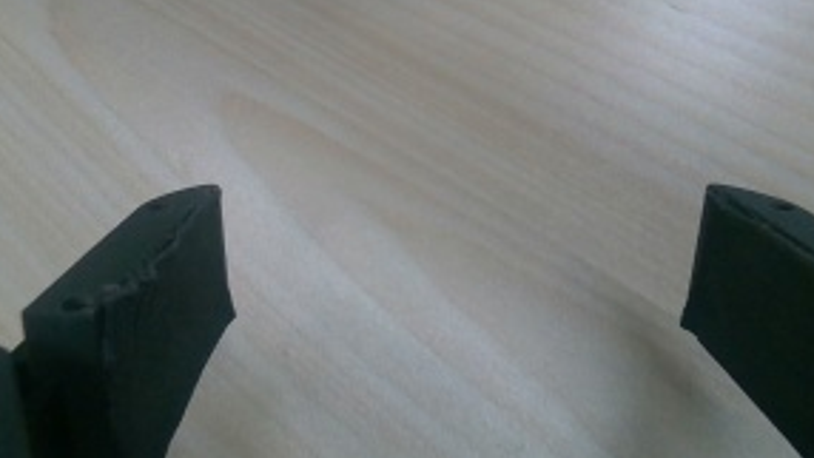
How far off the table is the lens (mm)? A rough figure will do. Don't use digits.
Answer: one hundred eleven millimetres
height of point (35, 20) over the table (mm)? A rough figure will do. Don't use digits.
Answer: zero millimetres
